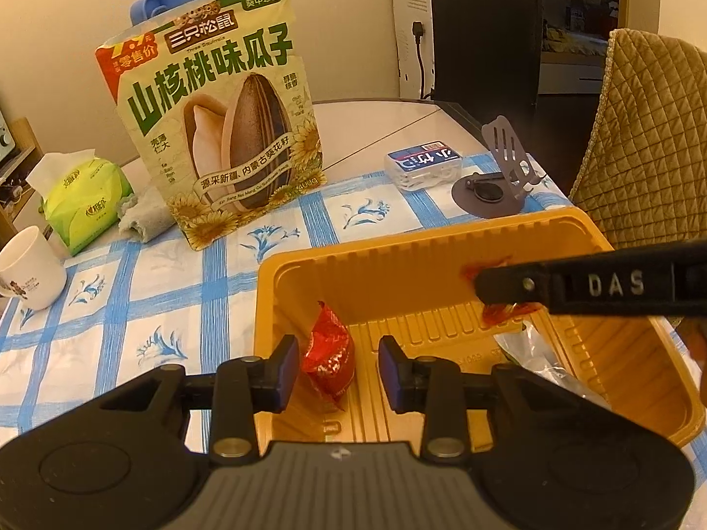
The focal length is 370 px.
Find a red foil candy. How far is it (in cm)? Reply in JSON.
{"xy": [329, 360], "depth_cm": 22.8}
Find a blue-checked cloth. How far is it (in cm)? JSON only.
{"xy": [136, 307], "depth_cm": 33.8}
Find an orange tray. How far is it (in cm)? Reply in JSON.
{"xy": [399, 286], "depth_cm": 28.0}
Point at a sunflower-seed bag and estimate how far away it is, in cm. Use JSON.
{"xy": [206, 83], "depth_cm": 29.8}
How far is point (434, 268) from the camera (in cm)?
27.5
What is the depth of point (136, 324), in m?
0.322
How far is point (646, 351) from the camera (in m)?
0.180
